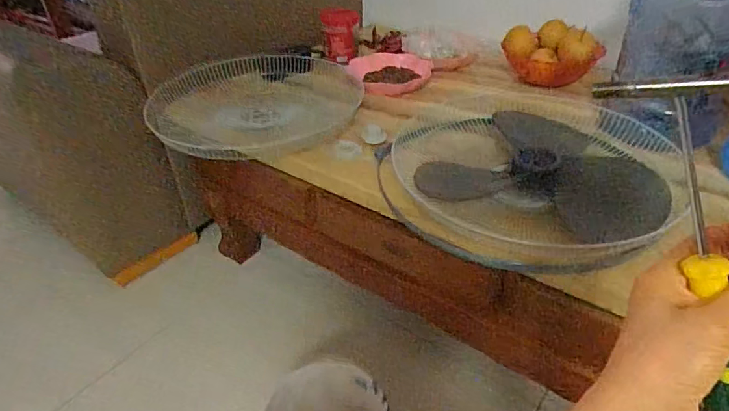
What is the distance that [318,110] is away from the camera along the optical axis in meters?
1.10

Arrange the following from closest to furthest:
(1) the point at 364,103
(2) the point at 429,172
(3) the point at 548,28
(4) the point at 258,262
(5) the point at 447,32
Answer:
(2) the point at 429,172, (1) the point at 364,103, (3) the point at 548,28, (5) the point at 447,32, (4) the point at 258,262

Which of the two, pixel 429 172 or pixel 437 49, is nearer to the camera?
pixel 429 172

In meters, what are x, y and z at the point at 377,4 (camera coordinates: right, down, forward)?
(0.047, -0.717, 1.704)

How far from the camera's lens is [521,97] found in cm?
115.2

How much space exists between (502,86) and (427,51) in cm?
20.8

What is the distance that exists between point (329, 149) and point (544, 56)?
21.65 inches

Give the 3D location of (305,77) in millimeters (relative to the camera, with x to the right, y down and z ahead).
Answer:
(-152, -326, 1222)

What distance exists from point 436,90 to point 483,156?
26.8cm

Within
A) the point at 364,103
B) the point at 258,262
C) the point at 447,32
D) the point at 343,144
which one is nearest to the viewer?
the point at 343,144

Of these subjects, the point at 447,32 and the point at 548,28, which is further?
the point at 447,32

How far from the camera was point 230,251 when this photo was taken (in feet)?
4.61

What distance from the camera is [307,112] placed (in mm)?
1095

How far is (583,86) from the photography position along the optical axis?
1125mm

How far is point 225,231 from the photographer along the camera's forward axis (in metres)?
1.36

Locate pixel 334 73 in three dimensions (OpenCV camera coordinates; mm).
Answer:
(-77, -341, 1239)

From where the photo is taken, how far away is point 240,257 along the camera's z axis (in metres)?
1.43

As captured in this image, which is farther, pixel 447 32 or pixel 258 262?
pixel 258 262

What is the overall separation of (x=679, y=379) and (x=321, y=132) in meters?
0.88

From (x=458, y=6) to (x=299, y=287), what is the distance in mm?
1179

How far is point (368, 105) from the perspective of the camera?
101.7 centimetres

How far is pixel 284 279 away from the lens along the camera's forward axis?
149.8cm

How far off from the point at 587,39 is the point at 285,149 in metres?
0.72
